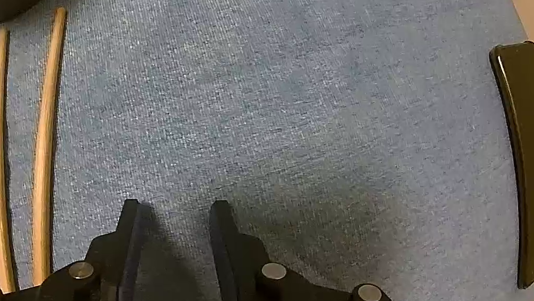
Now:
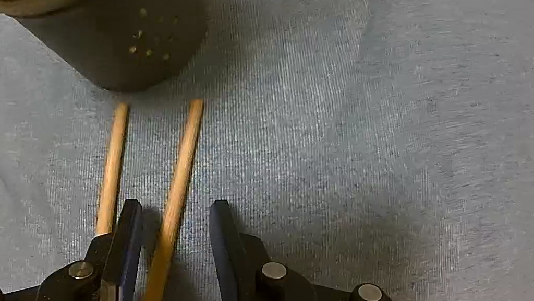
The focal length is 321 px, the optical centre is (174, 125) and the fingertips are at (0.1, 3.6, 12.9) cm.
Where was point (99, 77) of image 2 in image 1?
out of view
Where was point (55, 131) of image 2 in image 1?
out of view
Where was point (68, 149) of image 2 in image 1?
out of view
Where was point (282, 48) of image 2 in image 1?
out of view
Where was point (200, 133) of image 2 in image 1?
[65, 32]
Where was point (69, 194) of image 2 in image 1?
out of view
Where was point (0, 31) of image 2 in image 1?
out of view
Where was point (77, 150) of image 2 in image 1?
out of view
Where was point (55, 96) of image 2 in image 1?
out of view
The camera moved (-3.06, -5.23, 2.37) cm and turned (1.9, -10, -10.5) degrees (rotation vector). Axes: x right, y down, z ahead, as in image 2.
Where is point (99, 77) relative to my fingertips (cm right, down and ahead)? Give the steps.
Same point in image 1: out of view, so can't triangulate
Depth by eye ≈ 13.5 cm
Right of the camera = (x - centre x) × depth / focal length = (99 - 174) × 13.5 / 321 = -3.2 cm
Down from the camera = (y - centre y) × depth / focal length = (77 - 125) × 13.5 / 321 = -2.0 cm
From the fingertips = (right, down, depth) - fingertips = (-3.2, -2.0, 13.5) - (0.1, 3.6, 12.9) = (-3.3, -5.6, 0.6) cm
Between the fingers? no
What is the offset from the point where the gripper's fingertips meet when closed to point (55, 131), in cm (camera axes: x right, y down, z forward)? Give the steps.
Same point in image 1: out of view, so can't triangulate
Depth by eye ≈ 15.2 cm
Right of the camera ≈ -5.9 cm
Down from the camera ≈ 0.3 cm
From the fingertips = (right, down, depth) - fingertips = (-5.9, 0.3, 15.2) - (0.1, 3.6, 12.9) = (-6.0, -3.3, 2.3) cm
Between the fingers? no
